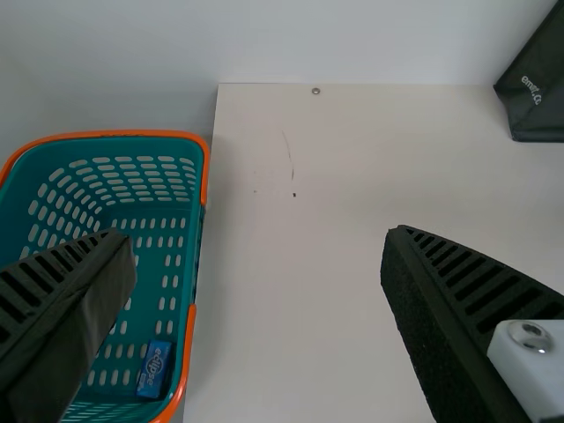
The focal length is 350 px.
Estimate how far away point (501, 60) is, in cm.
56.3
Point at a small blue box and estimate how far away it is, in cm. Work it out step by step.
Pixel: (154, 368)
Endpoints: (141, 366), (164, 371)
Span in the image = √((164 − 141)² + (371 − 366)²) = 24 px
Physical span ≈ 3.6 cm
Depth = focal length × physical span ÷ span in the image = 350 × 3.6 ÷ 24 = 52.5 cm
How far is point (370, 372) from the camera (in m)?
0.394
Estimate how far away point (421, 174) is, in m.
0.517
